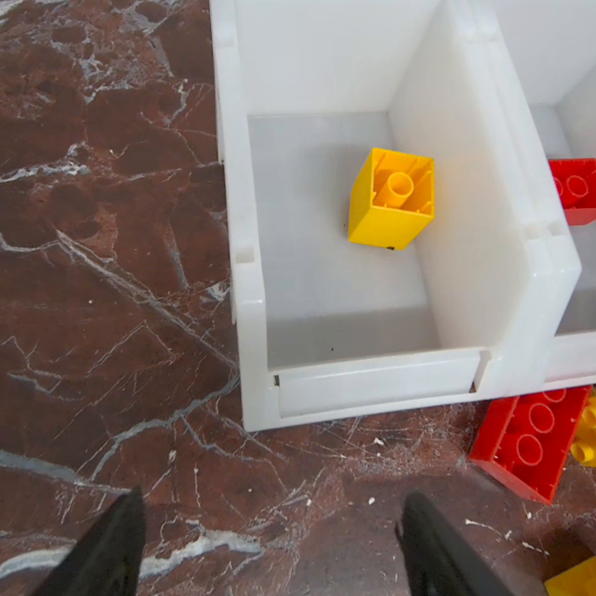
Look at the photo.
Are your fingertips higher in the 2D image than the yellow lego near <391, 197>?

no

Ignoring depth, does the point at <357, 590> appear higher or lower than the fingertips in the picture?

lower

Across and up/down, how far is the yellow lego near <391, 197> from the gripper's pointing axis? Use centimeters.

5.9 cm to the right / 3.2 cm up

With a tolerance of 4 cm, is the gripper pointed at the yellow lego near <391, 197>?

no

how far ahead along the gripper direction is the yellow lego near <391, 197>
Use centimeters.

about 13.3 cm

